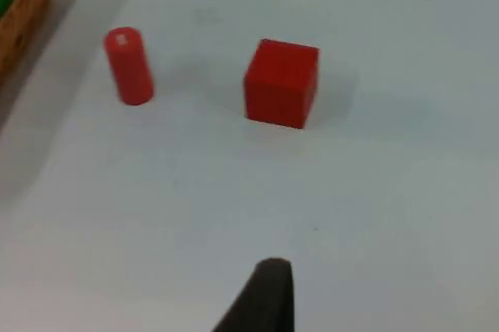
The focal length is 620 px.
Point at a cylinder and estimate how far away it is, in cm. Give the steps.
Pixel: (128, 67)
Edge pixels: (118, 28), (141, 103)
Size in the image = √((141 − 118)² + (103 − 28)²) = 78 px
Real size ≈ 6.5 cm
Distance from the camera = focal length × real size / size in the image = 620 × 6.5 / 78 = 51.7 cm
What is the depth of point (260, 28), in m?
0.585
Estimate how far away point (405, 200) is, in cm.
46.0
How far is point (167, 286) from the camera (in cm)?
41.4
